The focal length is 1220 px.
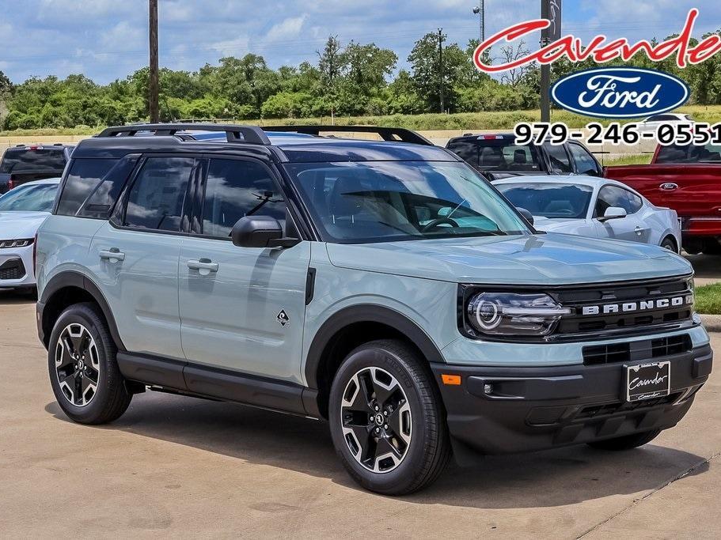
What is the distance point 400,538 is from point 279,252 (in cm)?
187

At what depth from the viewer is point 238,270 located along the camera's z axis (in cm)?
677

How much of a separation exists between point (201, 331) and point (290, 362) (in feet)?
2.45

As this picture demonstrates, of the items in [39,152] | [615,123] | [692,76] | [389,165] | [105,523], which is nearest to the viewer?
[105,523]

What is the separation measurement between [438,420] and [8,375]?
5.17m

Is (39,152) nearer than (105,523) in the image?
No

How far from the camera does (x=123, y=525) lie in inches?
223

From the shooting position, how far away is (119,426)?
7.97 metres

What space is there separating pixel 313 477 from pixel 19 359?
5016 millimetres

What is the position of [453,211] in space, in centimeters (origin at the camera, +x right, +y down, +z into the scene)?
(53, -34, 698)

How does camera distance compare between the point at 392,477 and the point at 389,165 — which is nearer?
the point at 392,477

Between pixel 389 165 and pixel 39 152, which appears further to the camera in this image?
pixel 39 152

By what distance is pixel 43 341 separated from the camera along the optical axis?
8391mm

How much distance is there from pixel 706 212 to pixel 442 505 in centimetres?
1122

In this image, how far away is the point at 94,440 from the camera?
7.52 meters

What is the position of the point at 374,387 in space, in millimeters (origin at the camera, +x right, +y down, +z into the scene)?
(71, 586, 6058)

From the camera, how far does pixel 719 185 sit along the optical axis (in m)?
16.1

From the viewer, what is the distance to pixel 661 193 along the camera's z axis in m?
16.4

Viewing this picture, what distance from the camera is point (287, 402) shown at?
258 inches

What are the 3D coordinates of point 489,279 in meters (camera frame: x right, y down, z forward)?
(0.61, 0.04, 5.72)

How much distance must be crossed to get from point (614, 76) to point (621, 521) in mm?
24435

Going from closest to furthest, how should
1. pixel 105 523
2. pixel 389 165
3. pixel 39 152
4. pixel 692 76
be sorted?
pixel 105 523, pixel 389 165, pixel 39 152, pixel 692 76

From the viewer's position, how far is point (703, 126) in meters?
20.4
